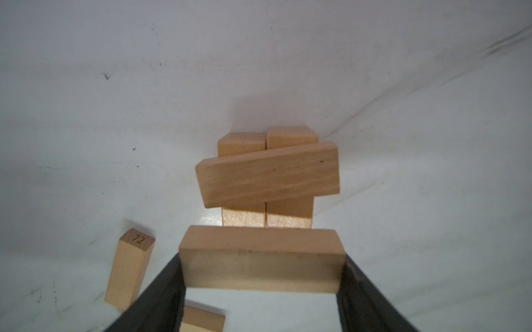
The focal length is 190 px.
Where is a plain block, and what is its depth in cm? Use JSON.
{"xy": [135, 243], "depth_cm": 16.0}
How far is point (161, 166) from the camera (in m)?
0.152
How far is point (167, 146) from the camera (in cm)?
14.7
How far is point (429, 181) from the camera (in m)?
0.135
